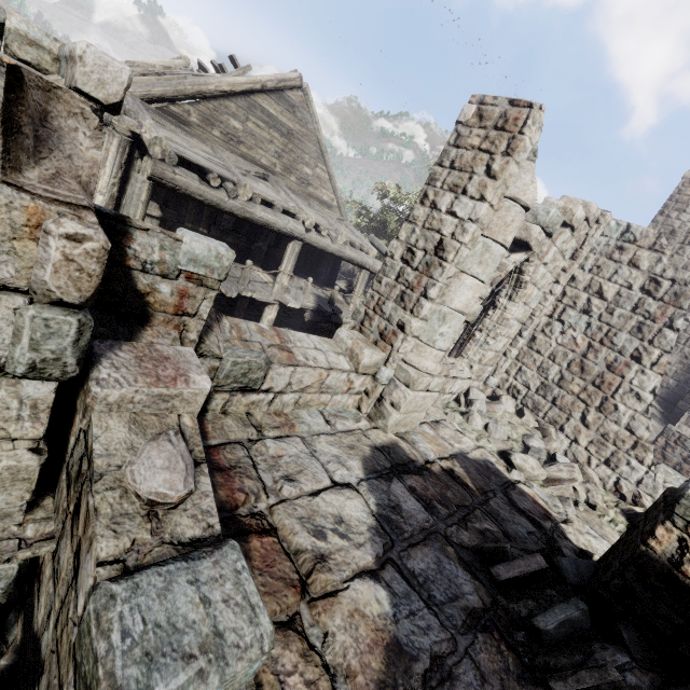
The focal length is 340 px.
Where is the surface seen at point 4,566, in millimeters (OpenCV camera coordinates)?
(-2397, 1562, 2432)

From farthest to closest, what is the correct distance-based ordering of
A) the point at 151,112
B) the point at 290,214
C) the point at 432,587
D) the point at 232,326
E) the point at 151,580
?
the point at 290,214 → the point at 151,112 → the point at 232,326 → the point at 432,587 → the point at 151,580

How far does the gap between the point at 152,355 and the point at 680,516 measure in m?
5.07

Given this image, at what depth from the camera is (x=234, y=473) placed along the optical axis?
12.1 ft

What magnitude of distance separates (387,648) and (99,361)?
10.3 ft

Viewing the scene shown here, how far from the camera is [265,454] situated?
4.18 m

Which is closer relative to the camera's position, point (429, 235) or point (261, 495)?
point (261, 495)

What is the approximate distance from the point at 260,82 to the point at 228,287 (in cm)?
614

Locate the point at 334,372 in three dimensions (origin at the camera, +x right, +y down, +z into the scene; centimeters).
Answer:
(-16, 44, 549)

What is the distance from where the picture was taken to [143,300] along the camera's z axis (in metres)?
2.92

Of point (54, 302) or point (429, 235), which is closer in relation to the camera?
point (54, 302)

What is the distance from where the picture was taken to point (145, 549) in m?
1.93

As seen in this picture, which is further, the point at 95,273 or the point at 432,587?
the point at 432,587

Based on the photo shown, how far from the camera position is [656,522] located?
3605 mm

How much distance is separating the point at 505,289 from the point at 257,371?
668 centimetres

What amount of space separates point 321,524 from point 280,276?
8.70 meters

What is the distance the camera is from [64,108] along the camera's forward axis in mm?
1820

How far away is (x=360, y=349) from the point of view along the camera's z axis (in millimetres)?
5750

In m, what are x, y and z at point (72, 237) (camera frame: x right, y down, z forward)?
(-1.33, -0.52, 1.68)

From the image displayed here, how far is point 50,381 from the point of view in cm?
203

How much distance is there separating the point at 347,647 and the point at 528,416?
26.1 ft

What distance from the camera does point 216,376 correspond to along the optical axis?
13.5 ft

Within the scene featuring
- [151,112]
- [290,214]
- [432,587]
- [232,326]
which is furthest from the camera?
[290,214]
